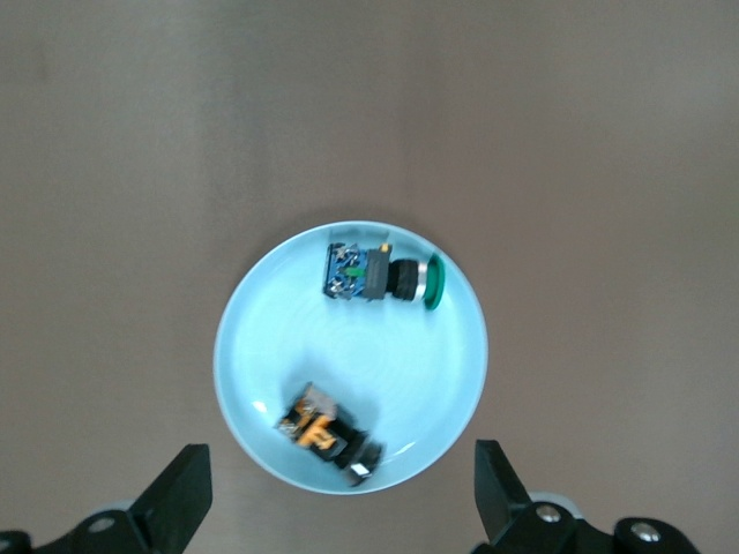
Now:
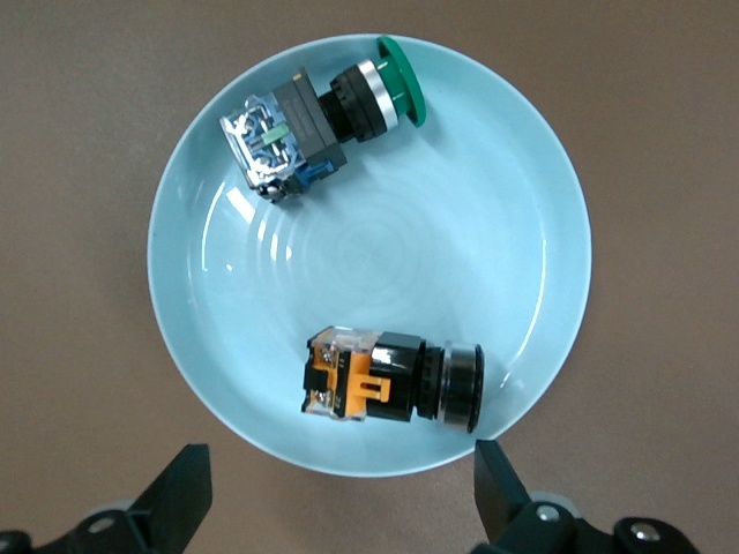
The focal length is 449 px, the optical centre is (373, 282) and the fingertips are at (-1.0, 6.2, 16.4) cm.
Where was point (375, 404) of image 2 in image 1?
[315, 446]
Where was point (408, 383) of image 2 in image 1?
[342, 447]
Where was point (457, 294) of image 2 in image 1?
[387, 403]
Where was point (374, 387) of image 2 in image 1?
[322, 438]
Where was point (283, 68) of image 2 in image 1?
[378, 233]
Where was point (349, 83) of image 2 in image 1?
[409, 268]
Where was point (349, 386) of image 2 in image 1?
[309, 430]
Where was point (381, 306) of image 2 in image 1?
[343, 385]
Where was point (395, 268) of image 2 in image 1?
[365, 369]
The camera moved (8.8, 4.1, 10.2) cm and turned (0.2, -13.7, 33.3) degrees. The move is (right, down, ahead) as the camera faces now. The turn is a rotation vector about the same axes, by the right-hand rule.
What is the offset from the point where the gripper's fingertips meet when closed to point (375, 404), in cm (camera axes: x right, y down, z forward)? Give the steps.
In image 1: (315, 446)
Lens distortion: small
Without the rotation = (315, 446) rotated by (-0.2, 13.7, -33.3) degrees = (520, 426)
Disparity in x = 520 - 375 = 145 px
Pixels from centre = 520 - 373 = 147 px
Depth = (focal length * move right - pixels from centre * move ahead) / disparity = (449 * 8.8 - 147 * 10.2) / 145 = (3951.2 - 1499.4) / 145 = 2451.8 / 145 = 16.9 cm
Right of the camera = (x - centre x) * depth / focal length = (375 - 373) * 16.9 / 449 = 0.1 cm
Down from the camera = (y - centre y) * depth / focal length = (404 - 282) * 16.9 / 449 = 4.6 cm
From the fingertips = (right, down, depth) - fingertips = (0.1, 4.6, 16.9) - (-1.0, 6.2, 16.4) = (1.1, -1.6, 0.5) cm
Between the fingers? maybe
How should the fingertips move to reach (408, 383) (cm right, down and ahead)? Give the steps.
In image 1: (342, 447)
Lens distortion: small
Without the rotation = (342, 447) rotated by (-0.2, 13.7, -33.3) degrees = (545, 413)
Disparity in x = 545 - 408 = 137 px
Pixels from centre = 545 - 373 = 172 px
Depth = (focal length * move right - pixels from centre * move ahead) / disparity = (449 * 8.8 - 172 * 10.2) / 137 = (3951.2 - 1754.4) / 137 = 2196.8 / 137 = 16.0 cm
Right of the camera = (x - centre x) * depth / focal length = (408 - 373) * 16.0 / 449 = 1.2 cm
Down from the camera = (y - centre y) * depth / focal length = (383 - 282) * 16.0 / 449 = 3.6 cm
From the fingertips = (right, down, depth) - fingertips = (1.2, 3.6, 16.0) - (-1.0, 6.2, 16.4) = (2.2, -2.6, -0.4) cm
Between the fingers? no
